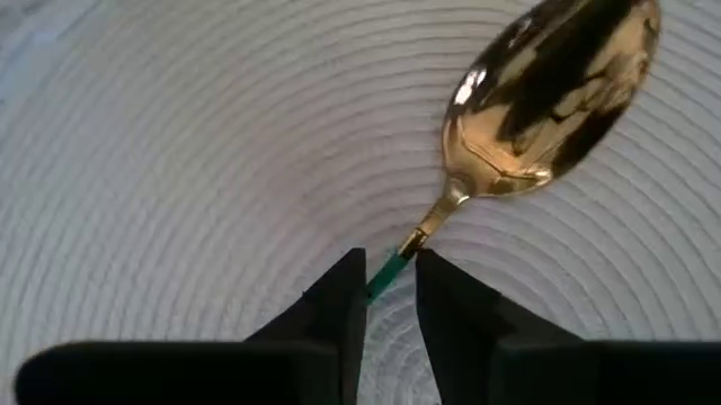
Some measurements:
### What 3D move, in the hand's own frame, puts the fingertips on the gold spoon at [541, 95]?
right 1.6 inches, up 1.9 inches, forward 0.5 inches

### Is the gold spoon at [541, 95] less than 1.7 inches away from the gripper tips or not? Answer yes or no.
no

